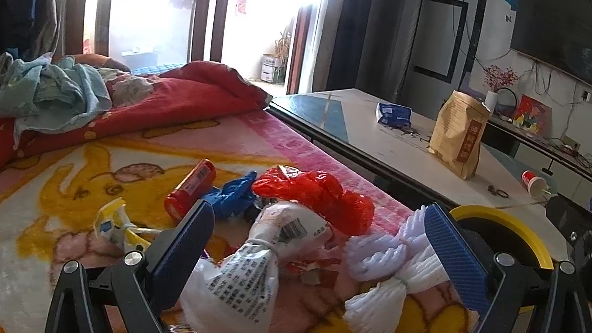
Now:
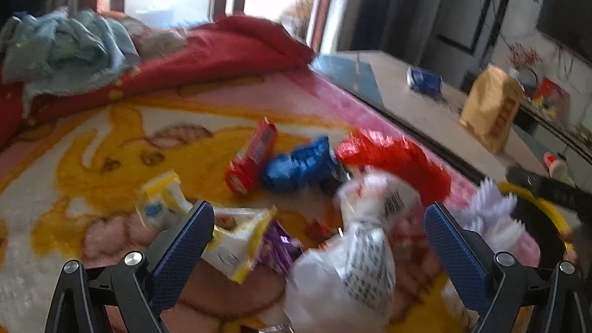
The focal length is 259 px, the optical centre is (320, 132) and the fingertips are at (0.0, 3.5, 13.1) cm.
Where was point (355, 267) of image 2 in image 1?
[224, 274]
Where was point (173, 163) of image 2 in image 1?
[129, 193]
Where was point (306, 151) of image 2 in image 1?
[232, 184]
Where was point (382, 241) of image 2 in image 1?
[263, 259]
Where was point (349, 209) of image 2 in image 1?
[251, 232]
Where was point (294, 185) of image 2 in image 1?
[218, 213]
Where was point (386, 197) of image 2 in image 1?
[281, 222]
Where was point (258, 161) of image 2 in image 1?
[190, 192]
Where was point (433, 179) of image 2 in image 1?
[349, 207]
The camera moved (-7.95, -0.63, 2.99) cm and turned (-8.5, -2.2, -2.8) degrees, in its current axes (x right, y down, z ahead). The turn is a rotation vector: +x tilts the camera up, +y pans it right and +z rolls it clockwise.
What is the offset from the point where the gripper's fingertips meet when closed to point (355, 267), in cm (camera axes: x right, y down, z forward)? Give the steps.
In image 1: (224, 274)
Lens distortion: too large to triangulate
Estimated depth ≈ 12.7 cm
Right of the camera ≈ 1.9 cm
Down from the camera ≈ 7.4 cm
Offset = (right, down, depth) - fingertips = (1.9, 7.4, 12.7) - (0.0, 3.5, 13.1) = (1.9, 3.9, -0.4) cm
Would the fingertips close on that exact spot? no
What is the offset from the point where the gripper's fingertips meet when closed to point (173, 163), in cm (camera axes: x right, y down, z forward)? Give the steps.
In image 1: (129, 193)
Lens distortion: too large to triangulate
Estimated depth ≈ 24.8 cm
Right of the camera ≈ -16.0 cm
Down from the camera ≈ 3.3 cm
Offset = (right, down, depth) - fingertips = (-16.0, 3.3, 24.8) - (0.0, 3.5, 13.1) = (-16.0, -0.2, 11.7) cm
Would the fingertips close on that exact spot? no
